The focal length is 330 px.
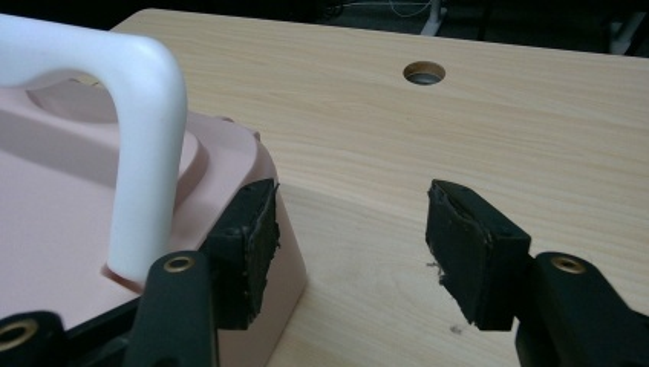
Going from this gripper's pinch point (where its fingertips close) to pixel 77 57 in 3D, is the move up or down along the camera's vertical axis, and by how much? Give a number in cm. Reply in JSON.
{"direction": "up", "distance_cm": 4.9}

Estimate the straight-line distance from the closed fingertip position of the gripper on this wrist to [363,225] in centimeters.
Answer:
17.6

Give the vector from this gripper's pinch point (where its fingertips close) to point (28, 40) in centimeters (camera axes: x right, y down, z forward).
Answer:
(-11.4, -5.7, 0.5)

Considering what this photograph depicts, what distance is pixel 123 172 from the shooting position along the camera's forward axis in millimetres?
112

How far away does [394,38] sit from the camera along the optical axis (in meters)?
0.454

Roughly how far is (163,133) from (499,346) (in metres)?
0.236

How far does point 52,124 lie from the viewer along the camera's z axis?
16.6 cm

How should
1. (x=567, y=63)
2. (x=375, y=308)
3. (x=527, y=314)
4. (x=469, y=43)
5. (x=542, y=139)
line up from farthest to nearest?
1. (x=469, y=43)
2. (x=567, y=63)
3. (x=542, y=139)
4. (x=375, y=308)
5. (x=527, y=314)

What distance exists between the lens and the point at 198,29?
21.17 inches

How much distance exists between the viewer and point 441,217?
9.1 centimetres

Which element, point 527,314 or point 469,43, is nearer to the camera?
point 527,314

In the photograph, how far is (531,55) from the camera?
1.294 feet

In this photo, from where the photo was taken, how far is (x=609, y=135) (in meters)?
0.310

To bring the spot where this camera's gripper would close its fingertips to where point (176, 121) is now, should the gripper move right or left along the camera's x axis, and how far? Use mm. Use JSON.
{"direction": "left", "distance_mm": 58}

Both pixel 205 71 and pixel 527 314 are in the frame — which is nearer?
pixel 527 314

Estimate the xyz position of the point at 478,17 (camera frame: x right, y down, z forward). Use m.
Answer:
(0.732, -0.786, 1.567)

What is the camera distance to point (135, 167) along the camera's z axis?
11.0 centimetres

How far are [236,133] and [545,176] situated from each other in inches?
10.59

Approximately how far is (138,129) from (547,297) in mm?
117

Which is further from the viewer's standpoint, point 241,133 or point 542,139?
point 542,139

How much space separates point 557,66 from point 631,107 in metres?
0.086

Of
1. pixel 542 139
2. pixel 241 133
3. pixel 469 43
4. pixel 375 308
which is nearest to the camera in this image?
pixel 241 133

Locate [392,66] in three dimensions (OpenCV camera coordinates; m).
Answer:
(0.086, -0.146, 0.415)

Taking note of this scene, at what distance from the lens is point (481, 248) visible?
0.072 metres

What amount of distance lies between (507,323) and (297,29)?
19.93 inches

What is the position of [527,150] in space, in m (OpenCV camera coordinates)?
(0.191, -0.031, 0.311)

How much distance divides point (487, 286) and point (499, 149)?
0.282 meters
